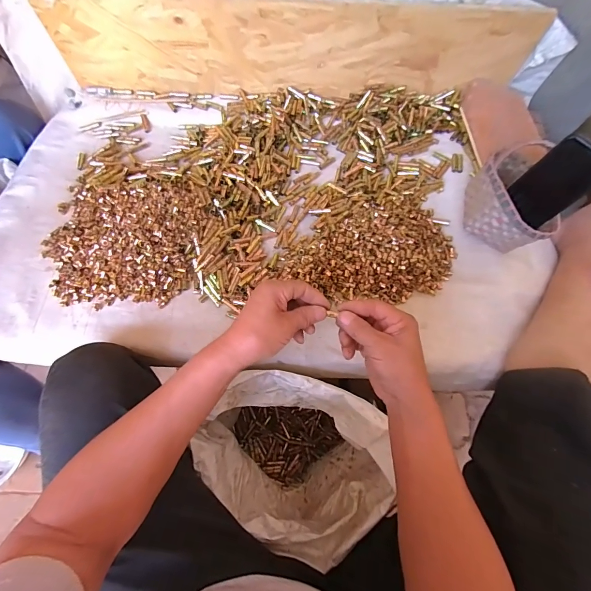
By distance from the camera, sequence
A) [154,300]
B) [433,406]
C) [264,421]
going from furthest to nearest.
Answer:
[264,421] → [154,300] → [433,406]

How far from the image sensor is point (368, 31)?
58.5 cm

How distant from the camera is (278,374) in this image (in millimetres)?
472

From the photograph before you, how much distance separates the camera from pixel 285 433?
765mm

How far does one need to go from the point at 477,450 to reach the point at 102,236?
644 millimetres

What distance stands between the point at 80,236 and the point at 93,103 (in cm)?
35.7

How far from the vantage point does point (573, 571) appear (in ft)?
1.139

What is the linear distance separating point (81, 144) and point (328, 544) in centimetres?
84.2

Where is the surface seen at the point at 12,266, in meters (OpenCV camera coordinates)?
(-0.474, -0.049, 0.536)

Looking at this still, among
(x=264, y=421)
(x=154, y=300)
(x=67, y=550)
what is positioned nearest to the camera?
(x=67, y=550)

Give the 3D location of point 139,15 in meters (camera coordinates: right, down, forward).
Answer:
(-0.280, -0.500, 0.566)

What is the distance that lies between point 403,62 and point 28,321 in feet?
2.670

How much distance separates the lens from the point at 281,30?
58.4 centimetres

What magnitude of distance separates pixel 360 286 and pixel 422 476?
27.3 centimetres

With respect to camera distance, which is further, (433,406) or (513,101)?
(513,101)

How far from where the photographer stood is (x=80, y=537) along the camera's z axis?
0.288 meters

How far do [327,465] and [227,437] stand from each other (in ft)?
0.925

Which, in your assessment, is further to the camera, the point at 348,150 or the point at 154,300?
the point at 348,150

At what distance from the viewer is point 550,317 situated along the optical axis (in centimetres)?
51.1

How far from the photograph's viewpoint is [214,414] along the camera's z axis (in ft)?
1.513

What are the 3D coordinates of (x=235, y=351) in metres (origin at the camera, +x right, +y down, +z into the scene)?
(-0.065, 0.060, 0.353)

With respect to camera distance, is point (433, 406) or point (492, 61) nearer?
point (433, 406)

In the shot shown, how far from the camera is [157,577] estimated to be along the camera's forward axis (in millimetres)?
367
